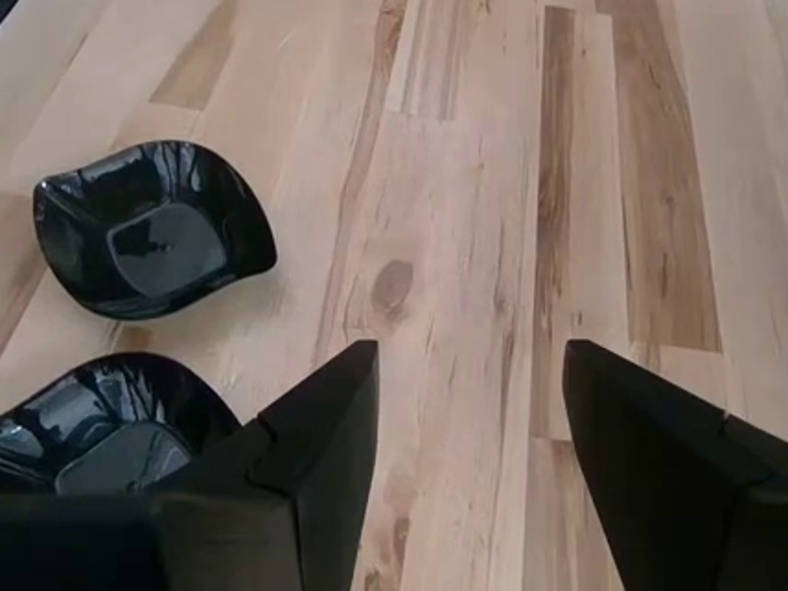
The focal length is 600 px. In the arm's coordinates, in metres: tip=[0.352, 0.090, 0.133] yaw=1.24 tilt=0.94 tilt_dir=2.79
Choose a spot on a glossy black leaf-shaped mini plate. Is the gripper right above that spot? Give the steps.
Glossy black leaf-shaped mini plate: at (151, 225)
Spot straight below the gripper: (440, 513)
Error right in the image ≈ -0.134 m
Error up in the image ≈ 0.120 m
Image right, in the arm's axes = (cos(yaw), sin(yaw)) = (cos(1.24), sin(1.24)) = (0.325, 0.946)
Image up, in the arm's axes = (-sin(yaw), cos(yaw)) = (-0.946, 0.325)
Move = error right · image right + error up · image up = -0.134 · (0.325, 0.946) + 0.120 · (-0.946, 0.325) = (-0.157, -0.088) m
New position = tip + move = (0.352, 0.090) + (-0.157, -0.088) = (0.195, 0.002) m
Length of the move = √((-0.157)² + (-0.088)²) = 0.180 m
Lined up (within 0.02 m)? 0.180 ≥ 0.02, so no
